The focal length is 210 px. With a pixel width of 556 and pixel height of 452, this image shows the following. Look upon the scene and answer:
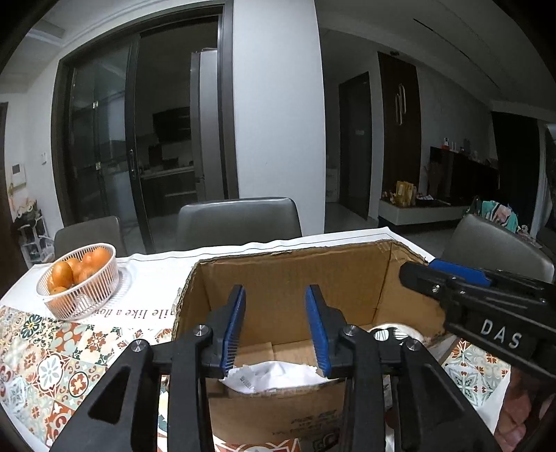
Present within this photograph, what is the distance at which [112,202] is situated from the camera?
4.217 ft

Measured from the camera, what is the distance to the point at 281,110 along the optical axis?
1.172 meters

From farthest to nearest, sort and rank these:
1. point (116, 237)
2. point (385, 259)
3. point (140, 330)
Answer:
point (116, 237)
point (140, 330)
point (385, 259)

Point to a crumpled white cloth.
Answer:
[274, 376]

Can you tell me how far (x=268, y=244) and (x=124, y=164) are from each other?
136.0 centimetres

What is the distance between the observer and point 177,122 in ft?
7.553

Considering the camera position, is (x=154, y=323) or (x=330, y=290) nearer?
(x=330, y=290)

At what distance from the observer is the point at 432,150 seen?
2.070 meters

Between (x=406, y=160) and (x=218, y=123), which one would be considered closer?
(x=218, y=123)

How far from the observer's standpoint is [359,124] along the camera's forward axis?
8.469 ft

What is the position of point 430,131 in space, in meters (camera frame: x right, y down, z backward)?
(2.129, -1.439, -2.094)

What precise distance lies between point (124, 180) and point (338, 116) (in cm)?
326.4

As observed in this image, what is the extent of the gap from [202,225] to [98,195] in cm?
137.1

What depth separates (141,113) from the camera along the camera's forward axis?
79.57 inches

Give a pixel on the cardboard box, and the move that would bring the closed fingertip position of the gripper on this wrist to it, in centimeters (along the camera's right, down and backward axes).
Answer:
[295, 275], offset (2.2, 0.7, -9.7)

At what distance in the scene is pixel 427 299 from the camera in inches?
6.77

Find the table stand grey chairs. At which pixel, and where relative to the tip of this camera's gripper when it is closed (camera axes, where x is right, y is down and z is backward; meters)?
(240,220), offset (-0.101, -0.079, -0.479)

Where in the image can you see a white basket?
[82,295]

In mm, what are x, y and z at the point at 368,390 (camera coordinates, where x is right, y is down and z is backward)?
(27, 45, -46)

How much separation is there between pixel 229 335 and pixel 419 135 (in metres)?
3.091

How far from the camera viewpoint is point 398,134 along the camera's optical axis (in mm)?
2066
